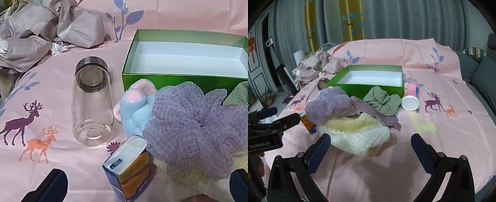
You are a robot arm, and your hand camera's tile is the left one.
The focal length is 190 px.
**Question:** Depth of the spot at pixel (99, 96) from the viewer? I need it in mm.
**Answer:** Its depth is about 370 mm.

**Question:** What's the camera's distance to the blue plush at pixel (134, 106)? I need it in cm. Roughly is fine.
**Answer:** I'd estimate 25 cm.

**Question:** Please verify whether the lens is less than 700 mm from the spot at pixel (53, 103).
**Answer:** Yes.

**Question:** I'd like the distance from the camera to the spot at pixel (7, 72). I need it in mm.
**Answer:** About 529 mm from the camera.

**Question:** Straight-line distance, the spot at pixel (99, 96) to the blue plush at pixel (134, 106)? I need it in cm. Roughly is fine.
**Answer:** They're about 14 cm apart.

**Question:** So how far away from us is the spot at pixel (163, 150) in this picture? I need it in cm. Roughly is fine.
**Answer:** The spot at pixel (163, 150) sits about 16 cm away.

